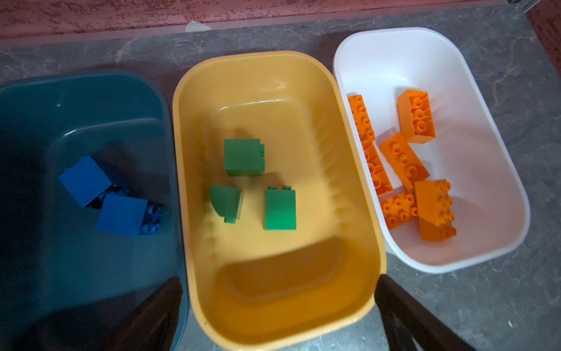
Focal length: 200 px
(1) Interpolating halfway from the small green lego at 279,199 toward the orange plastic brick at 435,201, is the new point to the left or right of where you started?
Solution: right
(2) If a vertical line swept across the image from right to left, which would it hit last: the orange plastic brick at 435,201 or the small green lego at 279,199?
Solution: the small green lego
